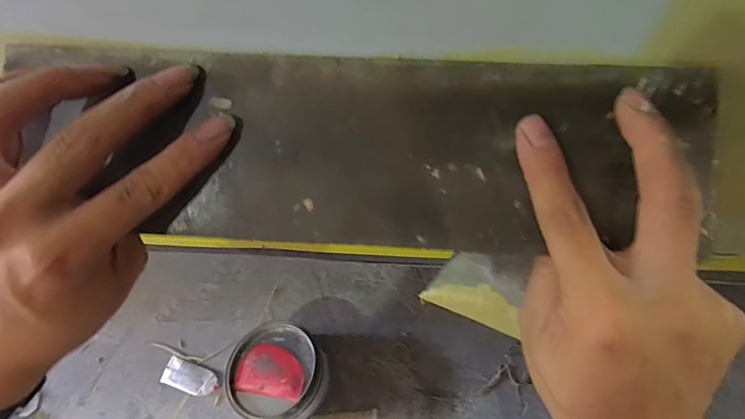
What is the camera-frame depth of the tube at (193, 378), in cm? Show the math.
Opposite edges: (164, 368), (218, 389)
Actual size parallel to the image plane ≈ 10.5 cm
Apparent size = √((218 - 164)² + (389 - 368)²) = 58 px
Focal length ≈ 420 px
Distance from the camera = focal length · actual size / apparent size = 420 · 10.5 / 58 = 76.0 cm
